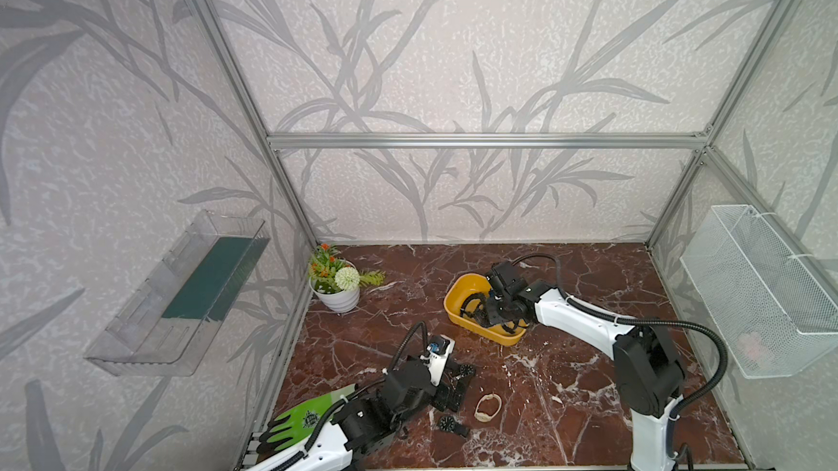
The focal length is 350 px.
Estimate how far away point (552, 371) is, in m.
0.937
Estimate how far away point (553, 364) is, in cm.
95.0
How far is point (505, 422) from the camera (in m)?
0.851
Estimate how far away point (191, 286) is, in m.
0.704
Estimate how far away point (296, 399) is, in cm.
88.9
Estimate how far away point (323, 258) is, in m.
0.949
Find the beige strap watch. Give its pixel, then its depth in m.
(483, 417), 0.839 m
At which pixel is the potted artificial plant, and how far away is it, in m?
(336, 282), 0.940 m
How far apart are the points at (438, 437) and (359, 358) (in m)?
0.306
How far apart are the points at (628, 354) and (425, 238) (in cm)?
88.5
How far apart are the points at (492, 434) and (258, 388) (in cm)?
63.8
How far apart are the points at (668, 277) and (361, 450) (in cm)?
108.6
